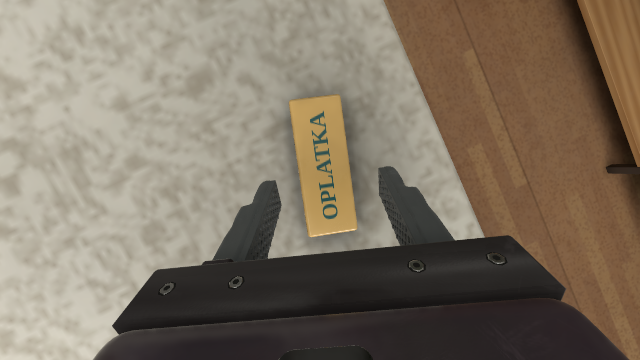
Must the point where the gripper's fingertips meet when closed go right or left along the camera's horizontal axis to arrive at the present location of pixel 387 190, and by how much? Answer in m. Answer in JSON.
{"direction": "right", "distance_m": 0.031}

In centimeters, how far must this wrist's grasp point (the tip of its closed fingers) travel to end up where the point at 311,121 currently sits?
7.3

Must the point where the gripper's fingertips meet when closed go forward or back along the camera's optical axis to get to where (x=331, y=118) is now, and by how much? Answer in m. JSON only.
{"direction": "forward", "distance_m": 0.048}

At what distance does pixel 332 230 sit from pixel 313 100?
0.112m

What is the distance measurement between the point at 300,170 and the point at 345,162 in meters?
0.039

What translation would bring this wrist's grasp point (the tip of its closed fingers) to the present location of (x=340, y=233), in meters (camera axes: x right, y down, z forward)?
(0.014, 0.046, 0.073)

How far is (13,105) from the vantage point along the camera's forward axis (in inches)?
8.31

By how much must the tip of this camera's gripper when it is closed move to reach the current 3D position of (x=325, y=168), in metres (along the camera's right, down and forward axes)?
(-0.001, -0.015, 0.050)

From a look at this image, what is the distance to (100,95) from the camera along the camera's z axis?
216mm

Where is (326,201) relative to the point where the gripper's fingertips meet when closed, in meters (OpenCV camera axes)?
(0.000, 0.014, 0.051)

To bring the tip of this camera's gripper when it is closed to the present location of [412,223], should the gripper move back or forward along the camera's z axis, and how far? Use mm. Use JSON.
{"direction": "back", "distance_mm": 60}

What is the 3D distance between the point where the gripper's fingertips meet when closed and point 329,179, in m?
0.051

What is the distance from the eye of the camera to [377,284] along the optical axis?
64 millimetres

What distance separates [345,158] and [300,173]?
0.041m

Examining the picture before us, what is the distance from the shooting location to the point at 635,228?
44.15 inches

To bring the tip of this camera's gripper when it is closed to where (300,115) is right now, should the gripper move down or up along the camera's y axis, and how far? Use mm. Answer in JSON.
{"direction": "up", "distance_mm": 59}

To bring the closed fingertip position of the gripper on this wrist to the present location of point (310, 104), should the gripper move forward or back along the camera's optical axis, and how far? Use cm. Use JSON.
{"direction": "forward", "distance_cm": 4.6}

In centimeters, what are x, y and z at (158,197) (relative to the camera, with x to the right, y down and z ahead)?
(-14.5, 1.6, 22.3)

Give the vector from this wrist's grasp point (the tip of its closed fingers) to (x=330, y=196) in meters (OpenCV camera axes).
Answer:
(0.004, 0.010, 0.051)

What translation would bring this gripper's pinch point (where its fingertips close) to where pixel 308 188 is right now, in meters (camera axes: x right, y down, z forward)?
(-0.015, 0.003, 0.049)
